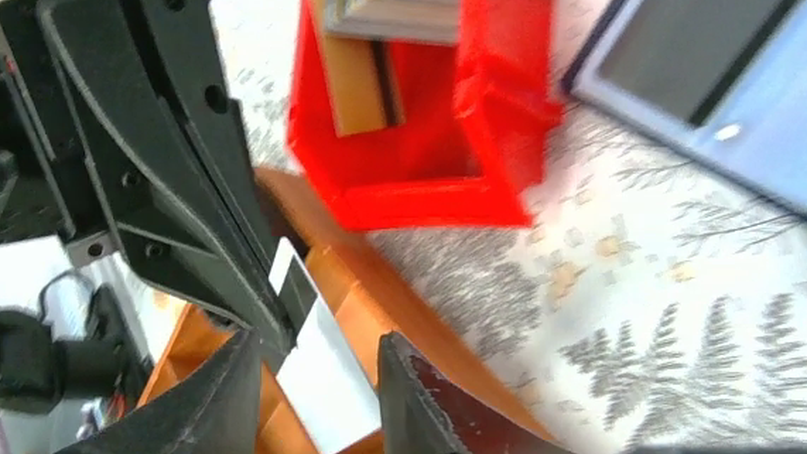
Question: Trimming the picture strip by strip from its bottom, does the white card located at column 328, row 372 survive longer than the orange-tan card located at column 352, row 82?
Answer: no

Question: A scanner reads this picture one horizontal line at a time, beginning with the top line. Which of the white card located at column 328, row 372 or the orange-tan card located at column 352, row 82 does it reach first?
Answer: the orange-tan card

